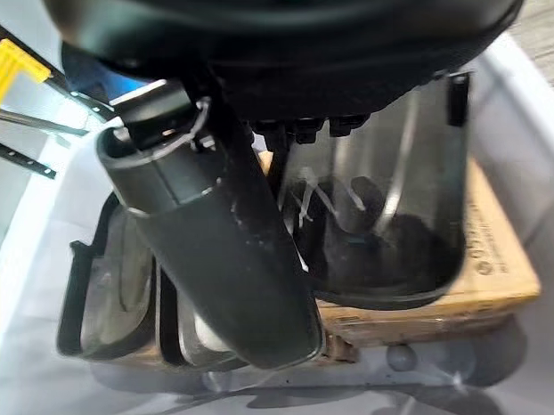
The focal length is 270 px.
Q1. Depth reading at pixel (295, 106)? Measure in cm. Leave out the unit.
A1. 6.6

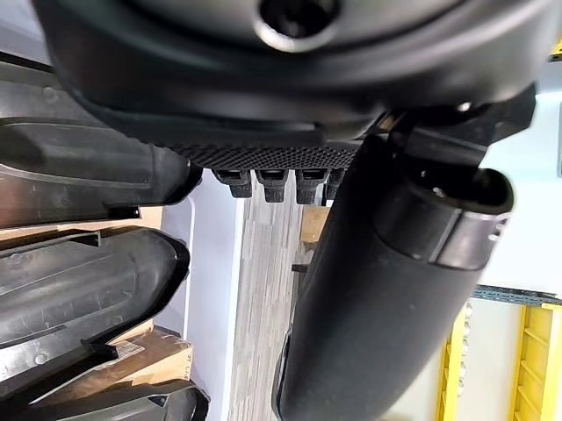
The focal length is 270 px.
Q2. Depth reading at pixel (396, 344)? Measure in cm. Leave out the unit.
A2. 6.7

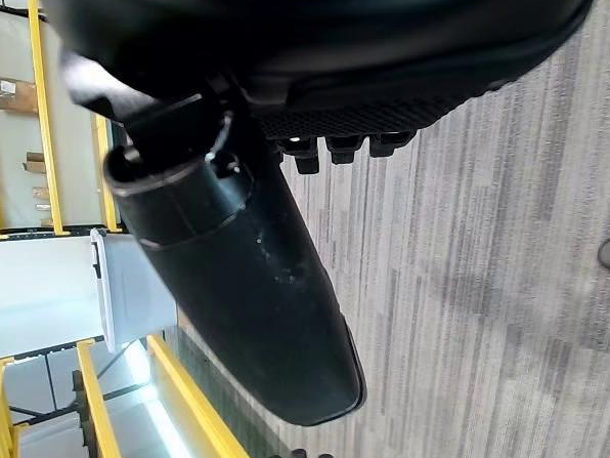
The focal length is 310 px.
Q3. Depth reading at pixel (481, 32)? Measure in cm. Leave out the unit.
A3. 4.9

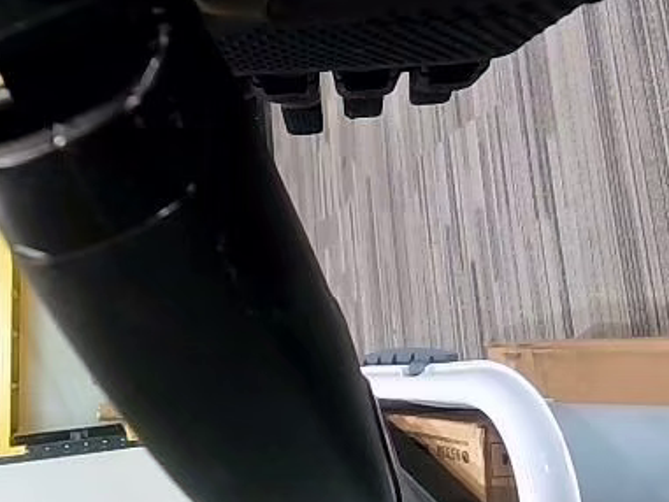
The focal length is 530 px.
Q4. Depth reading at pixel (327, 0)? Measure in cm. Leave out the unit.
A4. 6.0

